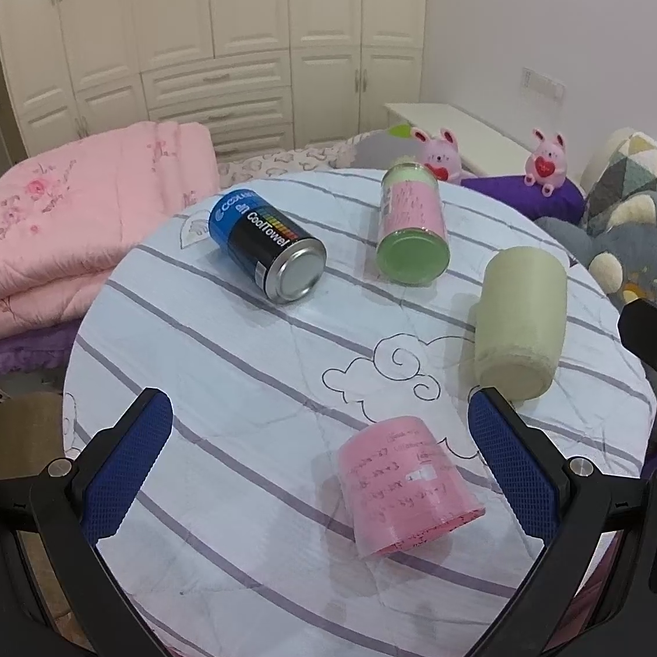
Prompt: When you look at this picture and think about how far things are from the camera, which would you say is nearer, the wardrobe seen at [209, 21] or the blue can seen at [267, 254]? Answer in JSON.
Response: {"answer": "blue can"}

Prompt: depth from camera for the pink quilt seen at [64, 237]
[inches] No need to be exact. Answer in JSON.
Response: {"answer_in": 27}

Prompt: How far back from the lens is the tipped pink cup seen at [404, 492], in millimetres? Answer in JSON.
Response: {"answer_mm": 148}

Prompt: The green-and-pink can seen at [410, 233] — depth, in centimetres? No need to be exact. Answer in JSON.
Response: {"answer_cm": 30}

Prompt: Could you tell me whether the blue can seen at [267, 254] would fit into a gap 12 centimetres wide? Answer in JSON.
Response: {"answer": true}

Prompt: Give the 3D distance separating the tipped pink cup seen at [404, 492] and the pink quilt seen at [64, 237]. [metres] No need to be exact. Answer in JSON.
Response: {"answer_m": 0.85}

